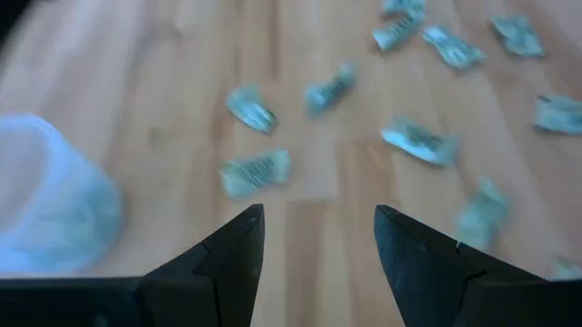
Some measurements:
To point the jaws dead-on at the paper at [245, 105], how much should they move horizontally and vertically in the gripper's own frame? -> Left 0.055 m, then up 0.015 m.
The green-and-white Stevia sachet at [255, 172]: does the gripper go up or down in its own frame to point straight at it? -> Down.
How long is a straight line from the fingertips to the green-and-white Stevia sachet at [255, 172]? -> 0.138 m.
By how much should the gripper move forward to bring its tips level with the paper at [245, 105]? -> 0.179 m.
